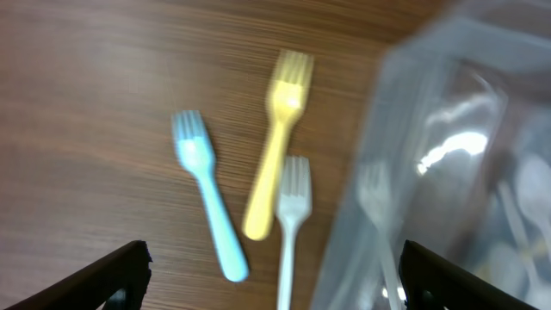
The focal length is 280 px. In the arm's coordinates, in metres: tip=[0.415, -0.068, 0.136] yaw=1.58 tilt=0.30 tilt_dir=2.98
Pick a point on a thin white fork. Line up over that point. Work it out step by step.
Thin white fork: pixel (294, 210)
Where the gripper would land: (266, 169)
Gap right in the picture ≈ 0.024 m
Gap up in the picture ≈ -0.034 m
Picture right, in the arm's axes = (cos(yaw), sin(yaw)) = (cos(1.58), sin(1.58)) = (-0.009, 1.000)
Picture up, in the arm's axes = (-sin(yaw), cos(yaw)) = (-1.000, -0.009)
Move = gap right × picture right + gap up × picture up = 0.024 × (-0.009, 1.000) + (-0.034) × (-1.000, -0.009) = (0.034, 0.024) m
Target = tip + move = (0.415, -0.068) + (0.034, 0.024) = (0.449, -0.044) m
Distance to move = √(0.034² + 0.024²) = 0.042 m
Lined up before the move (within 0.02 m)? 0.042 ≥ 0.02, so no
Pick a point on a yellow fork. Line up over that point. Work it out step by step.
Yellow fork: pixel (289, 86)
Where the gripper would land: (266, 169)
Gap right in the picture ≈ 0.019 m
Gap up in the picture ≈ 0.067 m
Picture right, in the arm's axes = (cos(yaw), sin(yaw)) = (cos(1.58), sin(1.58)) = (-0.009, 1.000)
Picture up, in the arm's axes = (-sin(yaw), cos(yaw)) = (-1.000, -0.009)
Move = gap right × picture right + gap up × picture up = 0.019 × (-0.009, 1.000) + 0.067 × (-1.000, -0.009) = (-0.067, 0.018) m
Target = tip + move = (0.415, -0.068) + (-0.067, 0.018) = (0.348, -0.050) m
Distance to move = √((-0.067)² + 0.018²) = 0.069 m
Lined up before the move (within 0.02 m)? 0.069 ≥ 0.02, so no
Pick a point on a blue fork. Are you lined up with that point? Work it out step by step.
Blue fork: pixel (195, 156)
Where the gripper would land: (266, 169)
Gap right in the picture ≈ -0.056 m
Gap up in the picture ≈ 0.012 m
Picture right, in the arm's axes = (cos(yaw), sin(yaw)) = (cos(1.58), sin(1.58)) = (-0.009, 1.000)
Picture up, in the arm's axes = (-sin(yaw), cos(yaw)) = (-1.000, -0.009)
Move = gap right × picture right + gap up × picture up = -0.056 × (-0.009, 1.000) + 0.012 × (-1.000, -0.009) = (-0.011, -0.056) m
Target = tip + move = (0.415, -0.068) + (-0.011, -0.056) = (0.404, -0.124) m
Distance to move = √((-0.011)² + (-0.056)²) = 0.057 m
Lined up (within 0.02 m)? 0.057 ≥ 0.02, so no
